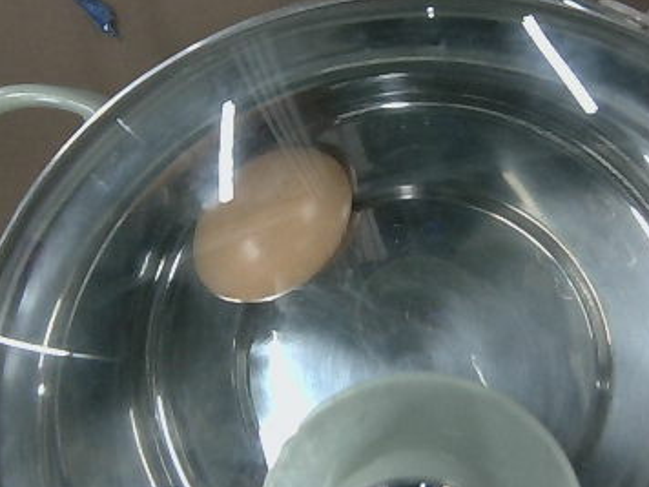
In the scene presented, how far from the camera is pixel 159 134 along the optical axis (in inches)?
8.74

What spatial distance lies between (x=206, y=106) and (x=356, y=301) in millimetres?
109

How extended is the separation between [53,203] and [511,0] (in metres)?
0.127

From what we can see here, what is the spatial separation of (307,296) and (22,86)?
14.7 centimetres

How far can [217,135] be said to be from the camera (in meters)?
0.232

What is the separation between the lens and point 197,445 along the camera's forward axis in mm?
306

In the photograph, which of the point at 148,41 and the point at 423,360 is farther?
the point at 148,41

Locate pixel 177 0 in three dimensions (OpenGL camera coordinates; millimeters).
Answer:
(-59, 98, -339)

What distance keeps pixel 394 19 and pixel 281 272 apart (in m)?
0.103

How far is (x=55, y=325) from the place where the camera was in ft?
0.784

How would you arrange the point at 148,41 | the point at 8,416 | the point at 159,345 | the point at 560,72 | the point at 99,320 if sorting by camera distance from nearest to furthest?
the point at 560,72, the point at 8,416, the point at 99,320, the point at 159,345, the point at 148,41

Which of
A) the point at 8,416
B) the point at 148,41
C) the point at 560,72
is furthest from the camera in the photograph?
the point at 148,41

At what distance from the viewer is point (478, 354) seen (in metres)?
0.300

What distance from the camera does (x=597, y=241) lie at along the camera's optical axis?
266mm

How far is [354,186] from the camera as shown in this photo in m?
0.281

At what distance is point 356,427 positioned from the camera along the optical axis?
197mm

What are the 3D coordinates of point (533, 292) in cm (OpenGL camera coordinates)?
(7.3, -1.7, -29.1)

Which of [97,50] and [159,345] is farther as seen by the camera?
[97,50]

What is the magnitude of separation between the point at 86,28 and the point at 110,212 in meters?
0.145

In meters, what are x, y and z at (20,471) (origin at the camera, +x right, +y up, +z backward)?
(-0.082, -0.062, -0.239)

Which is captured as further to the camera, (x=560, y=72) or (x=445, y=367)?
(x=445, y=367)

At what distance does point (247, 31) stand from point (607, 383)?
170 millimetres

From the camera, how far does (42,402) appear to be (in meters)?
0.242
